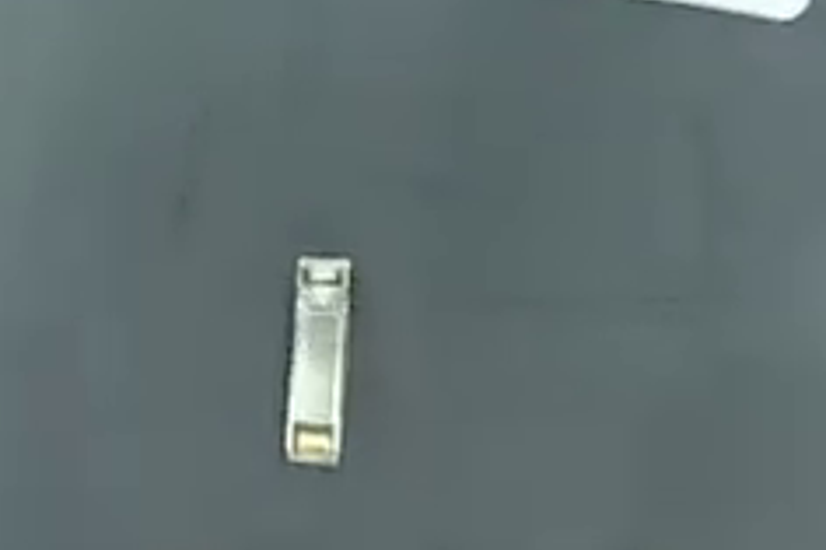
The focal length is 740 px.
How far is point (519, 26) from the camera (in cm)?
23.4
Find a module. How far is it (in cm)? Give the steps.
Position in the image: (313, 362)
Edges: (312, 463), (326, 257)
Size in the image = sqrt((326 - 312)^2 + (463 - 257)^2) = 206 px
Real size ≈ 5.8 cm
Depth = focal length * real size / size in the image = 740 * 5.8 / 206 = 20.8 cm
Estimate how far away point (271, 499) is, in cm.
20.1
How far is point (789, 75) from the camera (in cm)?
23.1
